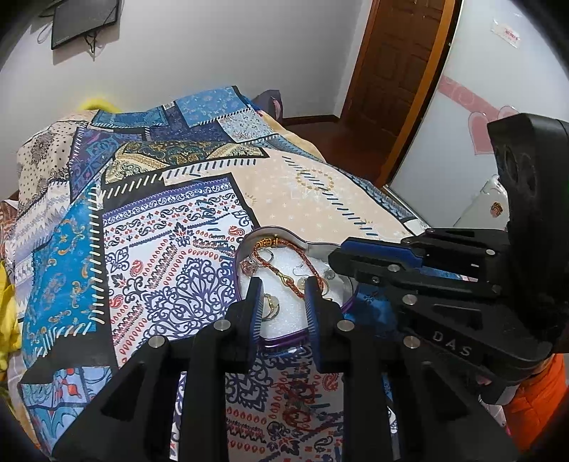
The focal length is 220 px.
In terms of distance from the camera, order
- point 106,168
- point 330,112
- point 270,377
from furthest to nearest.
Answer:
point 330,112, point 106,168, point 270,377

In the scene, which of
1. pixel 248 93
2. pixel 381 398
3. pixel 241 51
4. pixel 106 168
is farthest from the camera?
pixel 248 93

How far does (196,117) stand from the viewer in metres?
0.54

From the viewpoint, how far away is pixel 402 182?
44.32 inches

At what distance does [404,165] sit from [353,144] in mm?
862

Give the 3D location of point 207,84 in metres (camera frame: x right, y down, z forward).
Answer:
(-0.489, -0.920, 1.108)

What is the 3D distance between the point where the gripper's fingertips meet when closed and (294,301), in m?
0.03

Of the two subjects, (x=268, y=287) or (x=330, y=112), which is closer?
(x=268, y=287)

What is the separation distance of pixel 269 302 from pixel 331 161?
1.56 m

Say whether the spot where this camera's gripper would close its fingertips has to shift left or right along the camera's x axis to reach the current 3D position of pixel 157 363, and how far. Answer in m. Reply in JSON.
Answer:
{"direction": "left", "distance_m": 0.042}

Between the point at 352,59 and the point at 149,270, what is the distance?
2.22m

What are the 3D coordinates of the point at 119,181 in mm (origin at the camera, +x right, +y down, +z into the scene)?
(-203, -58, 208)

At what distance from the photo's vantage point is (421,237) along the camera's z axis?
133 millimetres

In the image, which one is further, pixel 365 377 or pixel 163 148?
pixel 163 148

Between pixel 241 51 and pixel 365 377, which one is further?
pixel 241 51

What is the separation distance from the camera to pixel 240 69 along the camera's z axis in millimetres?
1146

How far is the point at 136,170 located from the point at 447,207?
124.5 centimetres

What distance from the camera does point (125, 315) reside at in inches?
5.38

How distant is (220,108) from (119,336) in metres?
0.64

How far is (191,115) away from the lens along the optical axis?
0.54 m

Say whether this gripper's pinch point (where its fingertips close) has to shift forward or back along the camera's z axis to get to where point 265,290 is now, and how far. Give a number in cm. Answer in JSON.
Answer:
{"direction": "forward", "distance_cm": 3.0}

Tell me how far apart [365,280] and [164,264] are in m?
0.17

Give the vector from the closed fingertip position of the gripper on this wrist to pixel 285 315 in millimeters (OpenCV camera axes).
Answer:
(0, 26, 15)

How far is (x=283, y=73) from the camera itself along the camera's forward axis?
4.420 feet

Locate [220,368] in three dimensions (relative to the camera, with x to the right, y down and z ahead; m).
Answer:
(-0.022, 0.047, 0.060)

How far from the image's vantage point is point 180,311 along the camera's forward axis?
0.506ft

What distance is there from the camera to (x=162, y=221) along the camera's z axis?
20.5 centimetres
